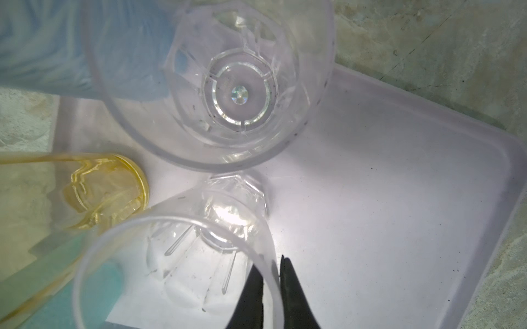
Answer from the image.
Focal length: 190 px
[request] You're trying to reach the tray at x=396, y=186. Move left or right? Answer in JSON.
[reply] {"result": "right"}
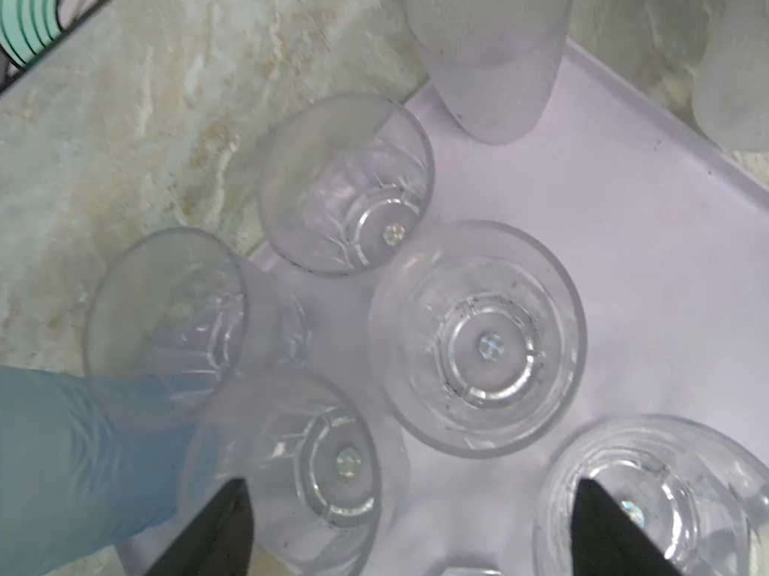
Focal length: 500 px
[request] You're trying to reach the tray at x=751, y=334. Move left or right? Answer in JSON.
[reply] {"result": "right"}
